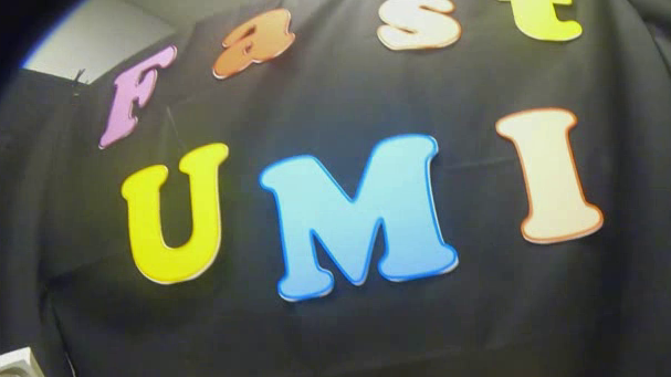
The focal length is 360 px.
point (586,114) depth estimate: 56.3 centimetres.
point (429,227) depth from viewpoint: 57.8 centimetres.
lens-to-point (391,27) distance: 75.0 centimetres.
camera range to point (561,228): 51.2 centimetres.
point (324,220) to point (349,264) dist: 10.0 centimetres.
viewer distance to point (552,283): 49.2 centimetres.
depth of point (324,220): 63.1 centimetres.
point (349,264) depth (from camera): 59.6 centimetres.
